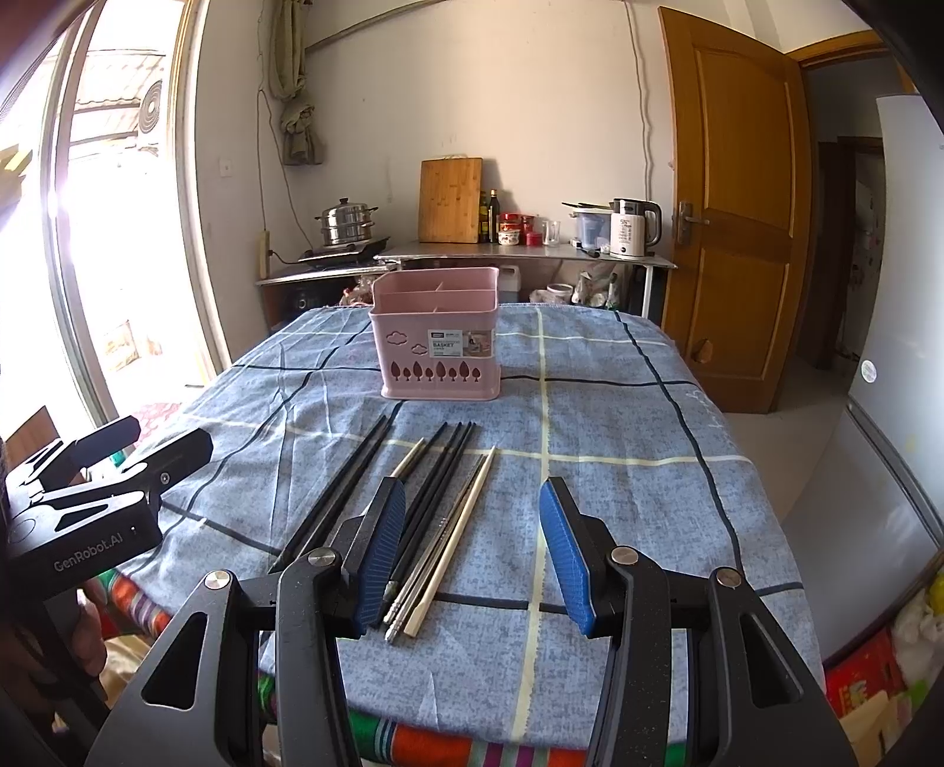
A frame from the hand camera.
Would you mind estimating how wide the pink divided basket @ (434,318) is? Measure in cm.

Roughly 13.9 centimetres.

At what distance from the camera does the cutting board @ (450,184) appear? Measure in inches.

61.1 inches or so.

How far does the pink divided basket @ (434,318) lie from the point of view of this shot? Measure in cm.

About 39.1 centimetres.

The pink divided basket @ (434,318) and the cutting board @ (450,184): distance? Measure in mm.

1495 millimetres

